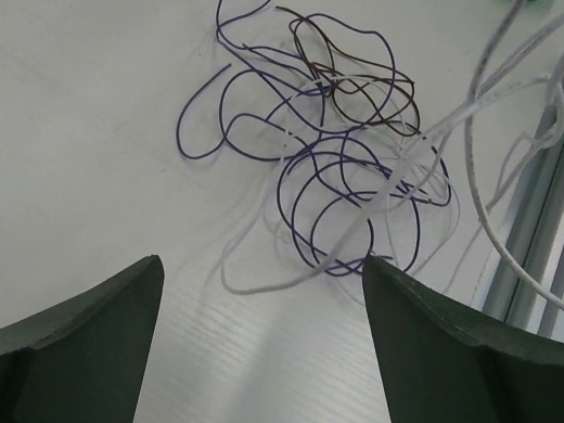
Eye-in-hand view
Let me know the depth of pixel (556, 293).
12.4 inches
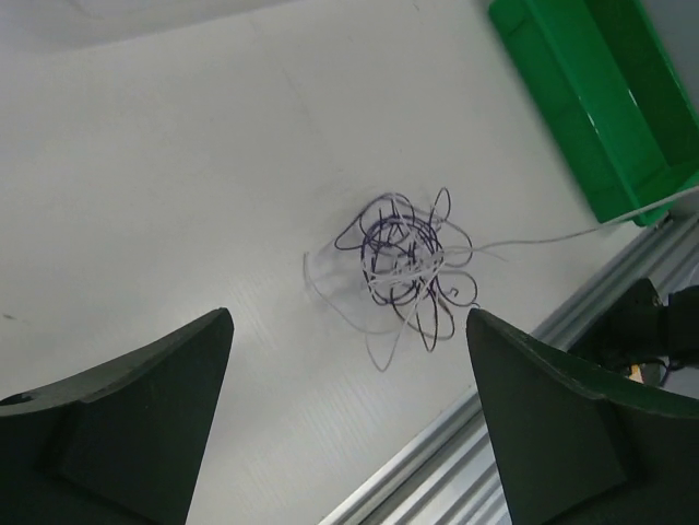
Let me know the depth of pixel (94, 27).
14.7 inches
